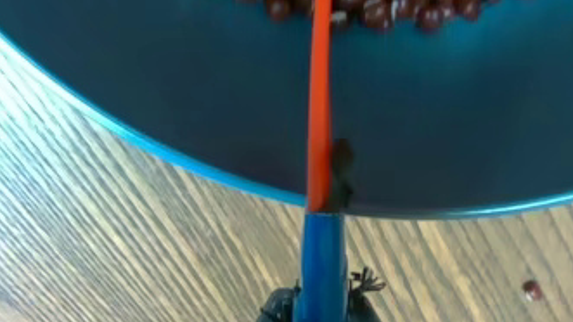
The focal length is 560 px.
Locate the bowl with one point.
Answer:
(47, 33)

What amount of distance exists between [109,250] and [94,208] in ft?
0.06

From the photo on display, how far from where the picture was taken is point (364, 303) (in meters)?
0.09

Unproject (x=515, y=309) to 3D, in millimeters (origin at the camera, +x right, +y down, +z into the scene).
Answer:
(98, 63, 239)

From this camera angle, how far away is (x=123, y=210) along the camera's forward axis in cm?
21.6

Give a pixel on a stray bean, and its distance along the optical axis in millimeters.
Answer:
(530, 291), 232 millimeters

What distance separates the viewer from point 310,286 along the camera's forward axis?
77 millimetres

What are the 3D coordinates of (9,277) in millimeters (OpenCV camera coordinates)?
(-107, 45, 232)

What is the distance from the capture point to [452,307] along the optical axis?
23.8cm

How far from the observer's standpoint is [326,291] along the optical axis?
77 mm

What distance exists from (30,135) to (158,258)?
0.07 m

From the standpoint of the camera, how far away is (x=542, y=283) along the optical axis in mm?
232

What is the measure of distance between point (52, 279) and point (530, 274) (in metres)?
0.19

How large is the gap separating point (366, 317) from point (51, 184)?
16.1 cm

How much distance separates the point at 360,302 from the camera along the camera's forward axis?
0.09 metres

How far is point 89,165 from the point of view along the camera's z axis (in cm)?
20.7
